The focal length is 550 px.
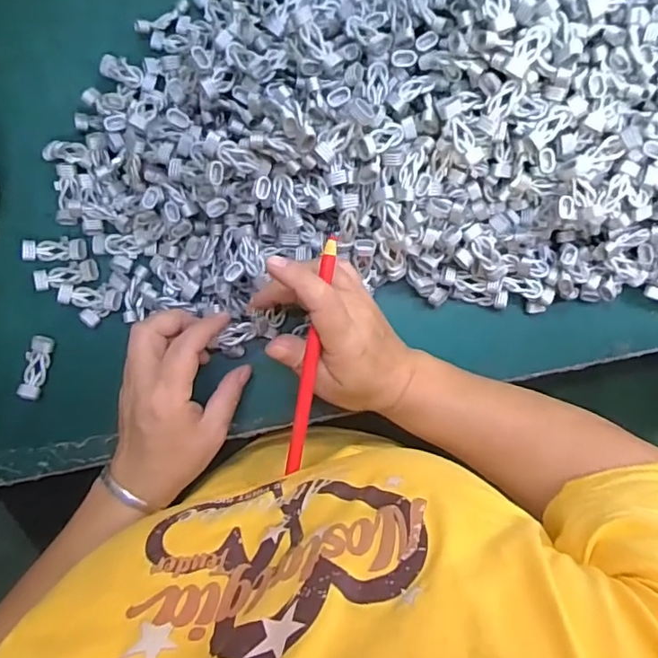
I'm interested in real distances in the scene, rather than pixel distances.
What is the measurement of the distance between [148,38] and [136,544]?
36.1 centimetres

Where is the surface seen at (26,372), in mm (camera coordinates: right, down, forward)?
(-225, 33, 410)

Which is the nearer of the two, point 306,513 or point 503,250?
point 306,513

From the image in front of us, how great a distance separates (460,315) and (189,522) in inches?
9.75

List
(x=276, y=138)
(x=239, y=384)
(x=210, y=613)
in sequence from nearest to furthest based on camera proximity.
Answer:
(x=210, y=613), (x=276, y=138), (x=239, y=384)

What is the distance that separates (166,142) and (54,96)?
4.34 inches

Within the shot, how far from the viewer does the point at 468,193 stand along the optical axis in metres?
0.390

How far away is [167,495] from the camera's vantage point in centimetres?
37.7

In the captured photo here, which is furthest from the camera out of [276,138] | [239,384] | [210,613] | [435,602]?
[239,384]

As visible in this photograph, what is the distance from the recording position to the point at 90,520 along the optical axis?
37.5cm

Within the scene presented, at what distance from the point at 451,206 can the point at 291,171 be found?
0.115m

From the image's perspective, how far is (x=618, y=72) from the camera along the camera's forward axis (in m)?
0.354

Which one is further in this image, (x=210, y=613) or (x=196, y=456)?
(x=196, y=456)

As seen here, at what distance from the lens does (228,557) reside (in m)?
0.288

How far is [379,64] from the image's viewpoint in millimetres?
366

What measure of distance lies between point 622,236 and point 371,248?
0.608 ft

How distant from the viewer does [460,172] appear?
38.9cm

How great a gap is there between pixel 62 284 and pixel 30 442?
12.3cm

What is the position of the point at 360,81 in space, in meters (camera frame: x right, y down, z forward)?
(0.021, -0.164, 0.360)

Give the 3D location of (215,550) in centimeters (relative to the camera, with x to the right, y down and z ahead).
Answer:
(-6.0, 11.7, 29.2)

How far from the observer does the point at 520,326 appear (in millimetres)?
434

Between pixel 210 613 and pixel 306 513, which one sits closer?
pixel 210 613

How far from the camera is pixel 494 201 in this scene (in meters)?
0.397
